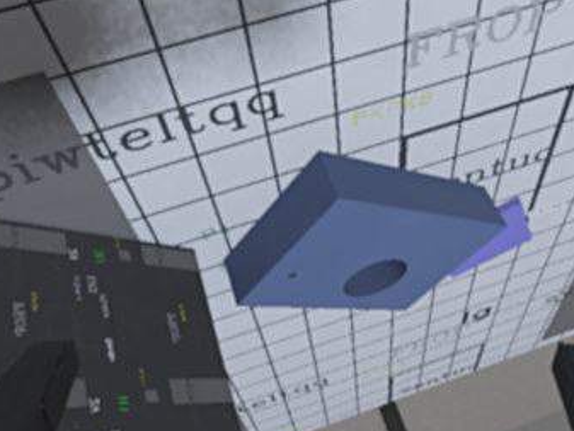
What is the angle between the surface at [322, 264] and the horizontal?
0°
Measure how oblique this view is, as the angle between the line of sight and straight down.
58°
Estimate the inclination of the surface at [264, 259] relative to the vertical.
1°
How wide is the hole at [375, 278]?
3.8 cm
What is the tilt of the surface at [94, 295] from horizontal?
90°
